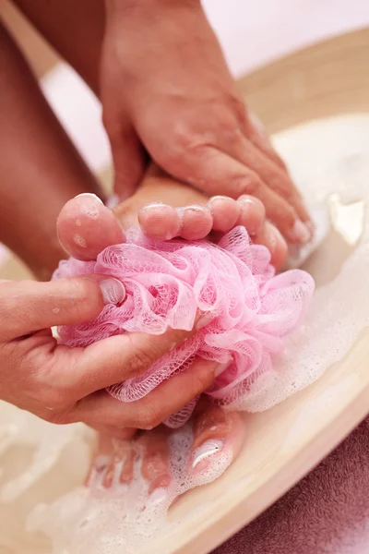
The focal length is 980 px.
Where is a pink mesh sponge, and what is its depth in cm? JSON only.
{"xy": [186, 292], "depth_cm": 41.4}
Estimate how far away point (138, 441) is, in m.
0.474
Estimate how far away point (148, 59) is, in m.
0.501
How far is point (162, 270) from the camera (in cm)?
42.3
